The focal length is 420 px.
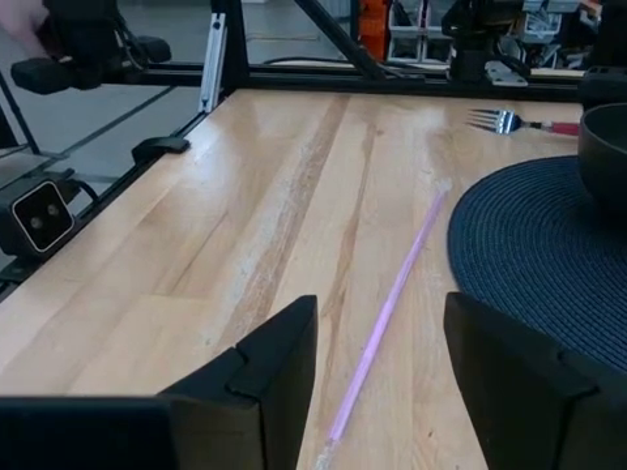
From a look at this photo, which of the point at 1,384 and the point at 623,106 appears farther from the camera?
the point at 623,106

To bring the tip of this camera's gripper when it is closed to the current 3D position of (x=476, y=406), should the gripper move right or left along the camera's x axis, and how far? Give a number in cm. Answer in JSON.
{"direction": "right", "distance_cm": 1.7}

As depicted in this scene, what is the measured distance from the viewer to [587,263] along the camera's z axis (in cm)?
30.3

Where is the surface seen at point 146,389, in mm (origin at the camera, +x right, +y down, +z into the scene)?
(-92, 86, 239)

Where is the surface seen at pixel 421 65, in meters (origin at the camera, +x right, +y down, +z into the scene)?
(0.181, -0.284, 0.697)

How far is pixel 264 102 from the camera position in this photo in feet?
2.033

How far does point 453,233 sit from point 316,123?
0.275 metres

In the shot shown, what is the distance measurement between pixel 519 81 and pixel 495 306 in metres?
0.461

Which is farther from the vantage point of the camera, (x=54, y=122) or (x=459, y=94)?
(x=54, y=122)

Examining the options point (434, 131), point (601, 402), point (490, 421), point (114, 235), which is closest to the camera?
point (601, 402)

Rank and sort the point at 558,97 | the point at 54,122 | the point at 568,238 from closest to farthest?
the point at 568,238
the point at 558,97
the point at 54,122

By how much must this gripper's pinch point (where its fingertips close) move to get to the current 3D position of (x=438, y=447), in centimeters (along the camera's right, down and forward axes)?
(4.5, 8.6, 9.6)

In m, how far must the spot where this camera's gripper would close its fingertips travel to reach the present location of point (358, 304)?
0.179

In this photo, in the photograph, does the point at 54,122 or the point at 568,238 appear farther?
the point at 54,122

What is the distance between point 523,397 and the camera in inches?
2.64

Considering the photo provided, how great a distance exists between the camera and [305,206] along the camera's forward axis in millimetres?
387

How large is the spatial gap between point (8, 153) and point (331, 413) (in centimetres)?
285.9

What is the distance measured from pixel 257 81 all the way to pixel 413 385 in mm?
559

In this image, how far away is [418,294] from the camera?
0.953 feet

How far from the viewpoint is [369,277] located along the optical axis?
306 mm

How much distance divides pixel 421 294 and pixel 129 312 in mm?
197

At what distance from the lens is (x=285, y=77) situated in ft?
2.152

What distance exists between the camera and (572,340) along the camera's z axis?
0.813ft

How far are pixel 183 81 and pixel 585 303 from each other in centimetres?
63.9

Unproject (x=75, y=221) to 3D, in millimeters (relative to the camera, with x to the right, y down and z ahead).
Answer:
(-201, -12, 367)

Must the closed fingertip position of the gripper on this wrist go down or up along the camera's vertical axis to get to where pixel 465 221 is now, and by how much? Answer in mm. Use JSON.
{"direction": "up", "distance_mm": 31}

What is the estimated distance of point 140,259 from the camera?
1.095 feet
